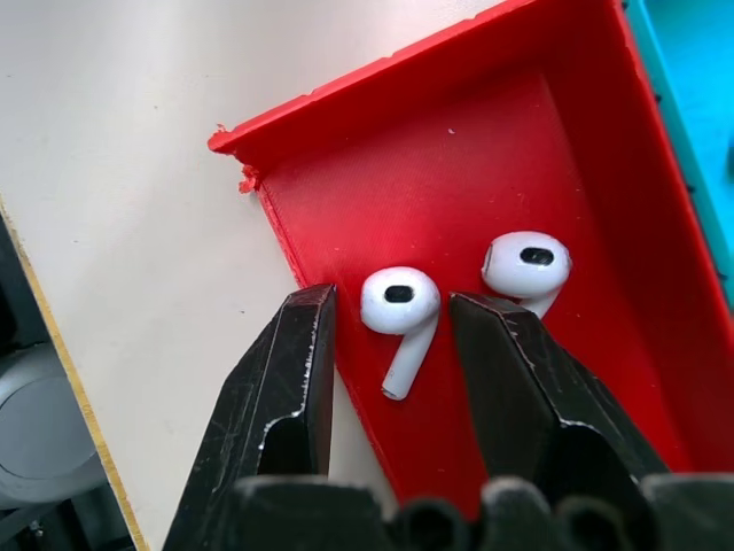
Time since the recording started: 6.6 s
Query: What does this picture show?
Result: A gripper is reaching over two white wireless earbuds lying in a red tray on a pale tabletop, with part of a blue container beside it.
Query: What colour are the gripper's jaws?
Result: Black
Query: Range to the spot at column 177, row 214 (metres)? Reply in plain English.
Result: Relative to the camera, the spot at column 177, row 214 sits at a depth of 0.111 m.
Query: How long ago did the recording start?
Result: 6.6 s
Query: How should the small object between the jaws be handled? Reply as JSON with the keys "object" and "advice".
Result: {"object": "white wireless earbud", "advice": "Close the jaws gently and lift it slowly, as it is smooth and could slip or be damaged by squeezing."}
